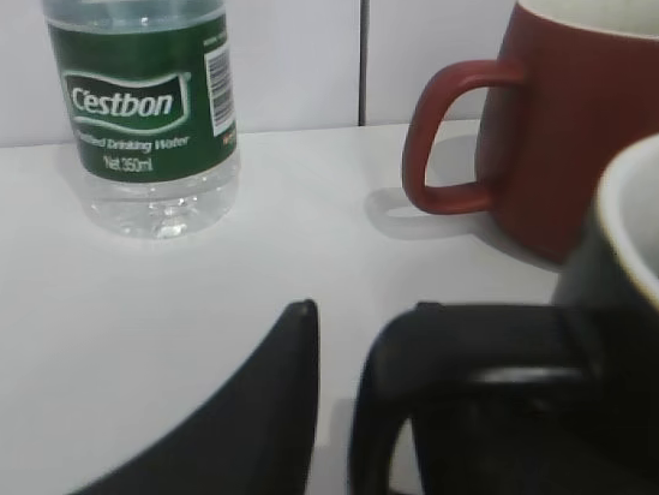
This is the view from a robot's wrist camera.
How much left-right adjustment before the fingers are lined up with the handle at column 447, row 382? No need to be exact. 1 centimetre right.
